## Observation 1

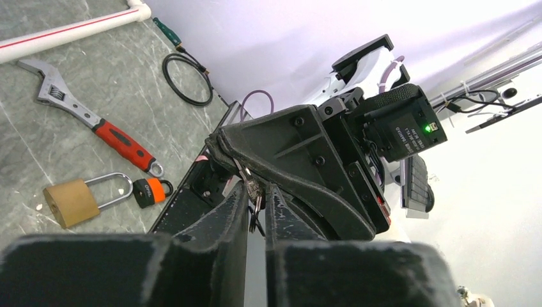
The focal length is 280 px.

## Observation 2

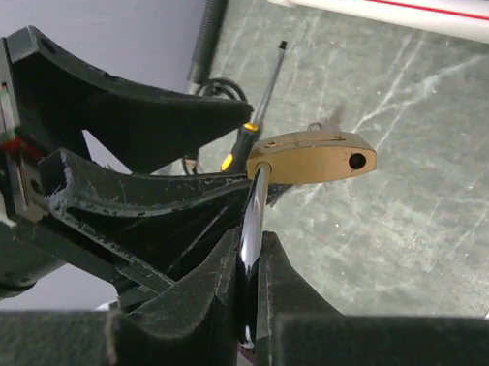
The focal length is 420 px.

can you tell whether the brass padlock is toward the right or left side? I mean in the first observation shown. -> left
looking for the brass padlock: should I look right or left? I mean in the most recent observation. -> right
